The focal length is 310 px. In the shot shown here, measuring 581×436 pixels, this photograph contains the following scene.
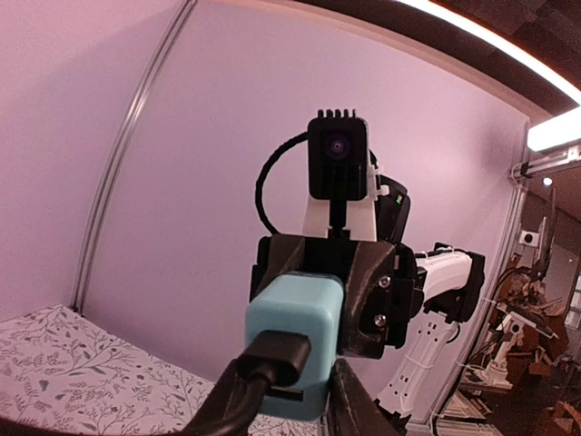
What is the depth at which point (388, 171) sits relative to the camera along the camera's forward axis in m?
0.702

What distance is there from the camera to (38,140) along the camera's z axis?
17.75 inches

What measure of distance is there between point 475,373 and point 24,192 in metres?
1.634

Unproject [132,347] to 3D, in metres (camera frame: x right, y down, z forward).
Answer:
(-0.367, 0.316, 0.622)

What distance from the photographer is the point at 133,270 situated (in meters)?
0.717

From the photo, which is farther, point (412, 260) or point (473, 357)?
point (473, 357)

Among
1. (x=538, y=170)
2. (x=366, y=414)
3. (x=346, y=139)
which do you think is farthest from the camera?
(x=538, y=170)

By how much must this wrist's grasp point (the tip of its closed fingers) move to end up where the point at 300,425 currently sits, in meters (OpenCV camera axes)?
(0.028, 0.402, 0.466)

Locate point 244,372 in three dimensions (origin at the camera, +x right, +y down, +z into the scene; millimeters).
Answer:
(-11, 40, 70)

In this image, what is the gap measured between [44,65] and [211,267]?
1.854 ft

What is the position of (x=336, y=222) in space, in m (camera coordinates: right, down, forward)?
(0.030, 0.006, 0.189)

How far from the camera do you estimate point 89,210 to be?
2.264 feet

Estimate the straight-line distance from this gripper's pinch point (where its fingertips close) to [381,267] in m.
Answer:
0.078

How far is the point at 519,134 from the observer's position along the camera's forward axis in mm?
690

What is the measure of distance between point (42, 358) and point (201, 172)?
55.0cm

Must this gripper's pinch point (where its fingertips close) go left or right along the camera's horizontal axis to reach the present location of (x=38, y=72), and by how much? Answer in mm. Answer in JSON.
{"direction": "left", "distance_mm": 443}

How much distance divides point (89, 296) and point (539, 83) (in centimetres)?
324.2

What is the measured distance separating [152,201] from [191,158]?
5.73 inches

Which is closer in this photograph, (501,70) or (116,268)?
(116,268)

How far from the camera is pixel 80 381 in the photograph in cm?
42.3

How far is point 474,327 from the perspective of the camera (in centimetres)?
66.9

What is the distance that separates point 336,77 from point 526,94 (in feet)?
8.140

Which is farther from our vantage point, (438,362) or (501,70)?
(501,70)

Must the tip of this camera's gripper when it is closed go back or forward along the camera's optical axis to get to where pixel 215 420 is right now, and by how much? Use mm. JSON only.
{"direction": "back", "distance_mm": 33}

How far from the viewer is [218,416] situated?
0.201 ft

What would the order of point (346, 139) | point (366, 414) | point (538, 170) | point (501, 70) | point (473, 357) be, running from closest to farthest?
point (366, 414), point (346, 139), point (538, 170), point (473, 357), point (501, 70)

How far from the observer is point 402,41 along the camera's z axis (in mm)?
1789
